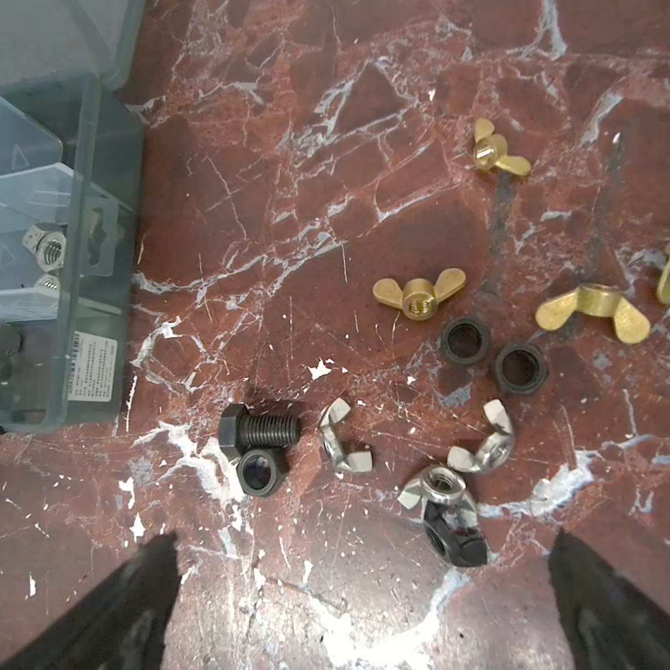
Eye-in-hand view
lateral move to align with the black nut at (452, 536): 0.04 metres right
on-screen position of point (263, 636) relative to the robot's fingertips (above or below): below
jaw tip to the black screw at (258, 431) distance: 0.12 metres
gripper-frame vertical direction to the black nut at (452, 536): down
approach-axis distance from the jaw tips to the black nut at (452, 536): 0.05 metres
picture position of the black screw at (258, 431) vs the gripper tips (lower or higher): higher
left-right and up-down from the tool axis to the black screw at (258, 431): 0.05 metres left / 0.04 metres down
